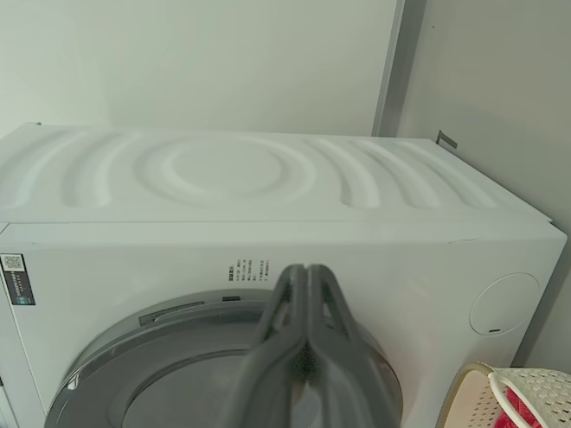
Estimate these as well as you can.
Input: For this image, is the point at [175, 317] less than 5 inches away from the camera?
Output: no
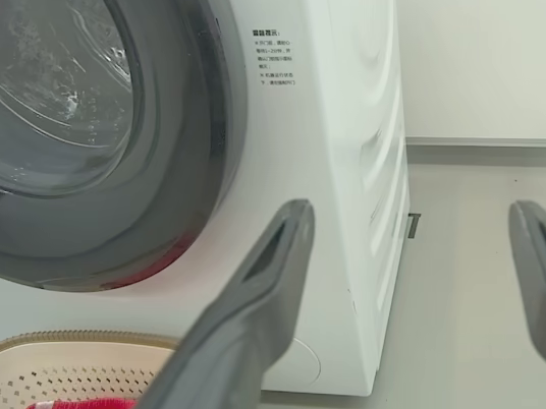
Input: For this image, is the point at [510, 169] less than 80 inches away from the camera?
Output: yes
